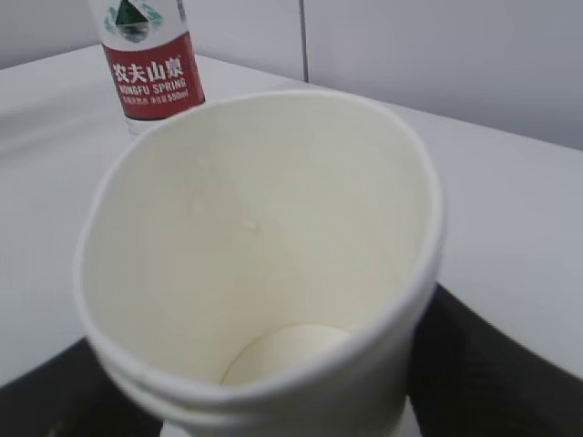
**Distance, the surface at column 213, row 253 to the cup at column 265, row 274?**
0.022 m

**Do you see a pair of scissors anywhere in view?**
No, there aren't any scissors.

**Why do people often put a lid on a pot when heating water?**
A lid keeps heat and steam in, so the water boils faster.

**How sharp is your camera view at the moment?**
It's a bit soft, with the nearest parts at the bottom looking blurry.

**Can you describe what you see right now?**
I see a white cup up close in front of me on a pale surface, with part of a red-labelled bottle behind it and dark blurry shapes along the bottom edge.

